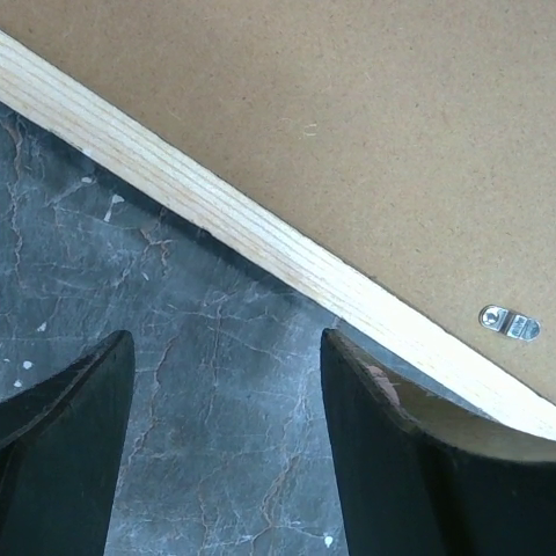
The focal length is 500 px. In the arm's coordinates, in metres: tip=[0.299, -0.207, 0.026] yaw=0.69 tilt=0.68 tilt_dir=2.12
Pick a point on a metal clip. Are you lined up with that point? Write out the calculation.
Metal clip: at (514, 324)
Where the gripper would land if lowered vertically: (220, 323)
Error right in the image ≈ 0.100 m
Error up in the image ≈ -0.002 m
Image right, in the arm's axes = (cos(yaw), sin(yaw)) = (cos(0.69), sin(0.69)) = (0.771, 0.637)
Image up, in the arm's axes = (-sin(yaw), cos(yaw)) = (-0.637, 0.771)
Move = error right × image right + error up × image up = 0.100 × (0.771, 0.637) + (-0.002) × (-0.637, 0.771) = (0.078, 0.062) m
New position = tip + move = (0.299, -0.207) + (0.078, 0.062) = (0.377, -0.145) m
Length of the move = √(0.078² + 0.062²) = 0.100 m
Lined up (within 0.02 m)? 0.100 ≥ 0.02, so no
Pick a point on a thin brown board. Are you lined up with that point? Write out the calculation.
Thin brown board: at (474, 139)
Where the gripper would land if lowered vertically: (220, 323)
Error right in the image ≈ 0.078 m
Error up in the image ≈ 0.059 m
Image right, in the arm's axes = (cos(yaw), sin(yaw)) = (cos(0.69), sin(0.69)) = (0.771, 0.637)
Image up, in the arm's axes = (-sin(yaw), cos(yaw)) = (-0.637, 0.771)
Move = error right × image right + error up × image up = 0.078 × (0.771, 0.637) + 0.059 × (-0.637, 0.771) = (0.023, 0.095) m
New position = tip + move = (0.299, -0.207) + (0.023, 0.095) = (0.322, -0.112) m
Length of the move = √(0.023² + 0.095²) = 0.098 m
Lined up (within 0.02 m)? 0.098 ≥ 0.02, so no
